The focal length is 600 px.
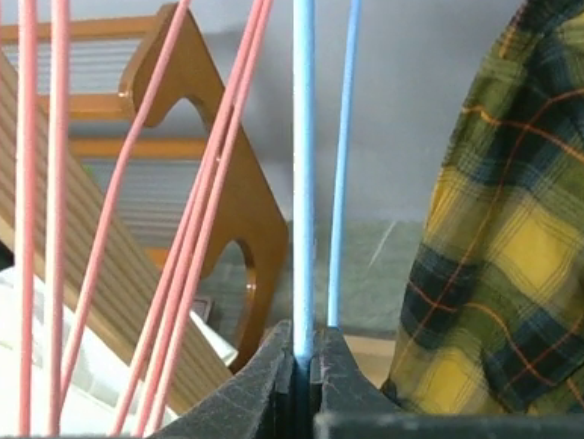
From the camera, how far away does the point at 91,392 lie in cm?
45.0

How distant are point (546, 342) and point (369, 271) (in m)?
0.266

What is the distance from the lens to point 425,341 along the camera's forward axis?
0.420 metres

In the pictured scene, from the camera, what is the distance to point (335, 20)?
1.594 feet

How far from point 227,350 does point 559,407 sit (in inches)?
9.86

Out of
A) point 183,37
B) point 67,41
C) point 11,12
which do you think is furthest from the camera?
point 11,12

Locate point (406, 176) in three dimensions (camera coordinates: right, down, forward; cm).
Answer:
(11.9, -4.4, 61.4)

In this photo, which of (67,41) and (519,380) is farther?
(519,380)

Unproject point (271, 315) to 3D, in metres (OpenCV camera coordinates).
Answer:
(-0.021, 0.102, 0.627)

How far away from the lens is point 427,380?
1.419 ft

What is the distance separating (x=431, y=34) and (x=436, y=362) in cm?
25.6

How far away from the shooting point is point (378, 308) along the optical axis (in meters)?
0.603

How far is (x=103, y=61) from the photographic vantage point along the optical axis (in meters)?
0.496

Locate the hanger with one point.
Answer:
[303,132]

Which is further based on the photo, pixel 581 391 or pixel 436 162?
pixel 436 162

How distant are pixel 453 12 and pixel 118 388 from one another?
38.5 centimetres

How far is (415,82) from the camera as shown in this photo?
1.704 ft

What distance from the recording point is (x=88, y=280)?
0.878ft
